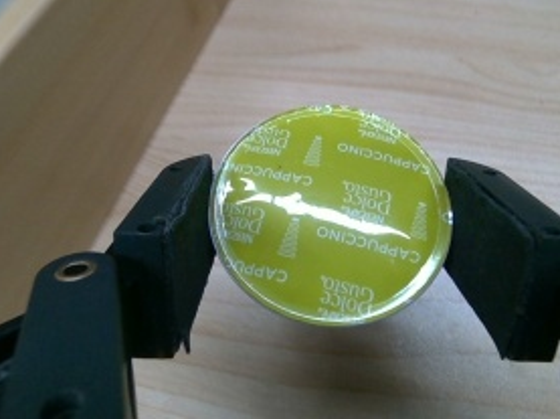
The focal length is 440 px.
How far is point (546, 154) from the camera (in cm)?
16.5
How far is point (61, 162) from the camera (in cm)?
14.0
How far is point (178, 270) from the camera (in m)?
0.07
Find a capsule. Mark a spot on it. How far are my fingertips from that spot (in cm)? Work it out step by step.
Where the fingertips would meet: pixel (326, 209), depth ≈ 11.2 cm
Capsule: pixel (330, 211), depth ≈ 8.4 cm
Forward = object depth - fingertip depth = 8.4 - 11.2 = -2.8 cm
Right of the fingertips ≈ -0.2 cm
Down from the fingertips ≈ -0.2 cm
Straight-line distance = sqrt(forward^2 + right^2 + down^2) = sqrt((-2.8)^2 + (-0.2)^2 + (-0.2)^2) = 2.8 cm
